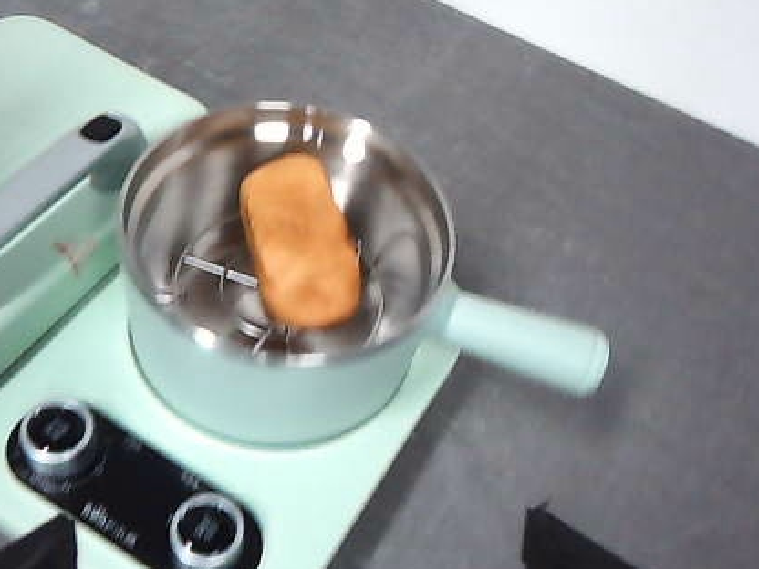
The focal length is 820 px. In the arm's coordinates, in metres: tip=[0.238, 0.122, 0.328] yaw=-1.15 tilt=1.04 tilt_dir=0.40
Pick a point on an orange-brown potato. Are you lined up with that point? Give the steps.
Orange-brown potato: pixel (300, 239)
Going straight down, the gripper lands: below the image
Error right in the image: about 0.007 m
Error up in the image: about 0.216 m
Image right, in the arm's axes = (cos(yaw), sin(yaw)) = (cos(-1.15), sin(-1.15)) = (0.408, -0.913)
Image up, in the arm's axes = (-sin(yaw), cos(yaw)) = (0.913, 0.408)
Move = error right * image right + error up * image up = 0.007 * (0.408, -0.913) + 0.216 * (0.913, 0.408) = (0.200, 0.082) m
Goal = tip + move = (0.238, 0.122) + (0.200, 0.082) = (0.438, 0.204) m
Length of the move = sqrt(0.200^2 + 0.082^2) = 0.216 m
Lined up (within 0.02 m)? 0.216 >= 0.02, so no
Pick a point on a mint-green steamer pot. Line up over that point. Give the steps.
Mint-green steamer pot: pixel (249, 389)
Going straight down, the gripper lands: below the image
Error right in the image: about -0.013 m
Error up in the image: about 0.154 m
Image right, in the arm's axes = (cos(yaw), sin(yaw)) = (cos(-1.15), sin(-1.15)) = (0.408, -0.913)
Image up, in the arm's axes = (-sin(yaw), cos(yaw)) = (0.913, 0.408)
Move = error right * image right + error up * image up = -0.013 * (0.408, -0.913) + 0.154 * (0.913, 0.408) = (0.135, 0.075) m
Goal = tip + move = (0.238, 0.122) + (0.135, 0.075) = (0.373, 0.197) m
Length of the move = sqrt(0.135^2 + 0.075^2) = 0.154 m
Lined up already (within 0.02 m)? 0.154 >= 0.02, so no
